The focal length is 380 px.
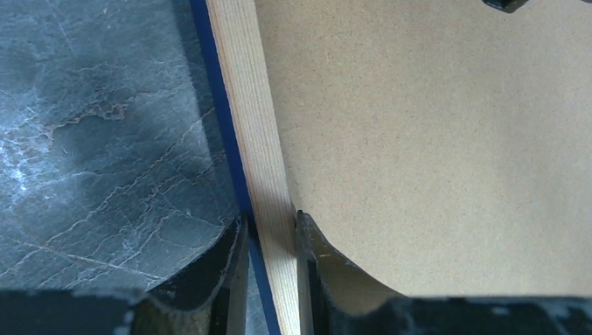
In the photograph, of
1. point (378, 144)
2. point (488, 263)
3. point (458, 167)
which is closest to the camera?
point (378, 144)

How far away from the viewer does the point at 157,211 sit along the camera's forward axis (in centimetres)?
13.6

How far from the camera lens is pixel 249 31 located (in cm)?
12.1

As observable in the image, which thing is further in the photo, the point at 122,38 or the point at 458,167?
the point at 458,167

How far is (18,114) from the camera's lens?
10.8cm

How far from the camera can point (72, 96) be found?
0.114m

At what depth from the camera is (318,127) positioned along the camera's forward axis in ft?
0.505

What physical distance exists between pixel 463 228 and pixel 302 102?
0.127m

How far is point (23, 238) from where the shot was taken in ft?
0.384

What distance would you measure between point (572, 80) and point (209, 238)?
22.1 cm

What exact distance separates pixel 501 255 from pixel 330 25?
0.183 meters

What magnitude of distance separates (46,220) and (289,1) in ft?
0.363

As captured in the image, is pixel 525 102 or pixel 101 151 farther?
pixel 525 102

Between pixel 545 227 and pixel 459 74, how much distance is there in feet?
0.456

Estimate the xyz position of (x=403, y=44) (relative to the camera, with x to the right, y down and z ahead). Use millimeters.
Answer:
(45, -52, 162)

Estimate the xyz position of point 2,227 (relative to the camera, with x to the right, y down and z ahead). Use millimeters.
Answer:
(-92, 19, 113)

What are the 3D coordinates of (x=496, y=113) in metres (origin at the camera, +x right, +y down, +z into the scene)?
(0.104, -0.028, 0.201)

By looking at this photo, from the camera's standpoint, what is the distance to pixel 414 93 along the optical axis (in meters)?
0.172

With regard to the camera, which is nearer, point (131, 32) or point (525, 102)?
point (131, 32)

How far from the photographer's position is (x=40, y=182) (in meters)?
0.115

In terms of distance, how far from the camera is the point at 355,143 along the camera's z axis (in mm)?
165

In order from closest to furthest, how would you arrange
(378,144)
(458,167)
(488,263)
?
1. (378,144)
2. (458,167)
3. (488,263)
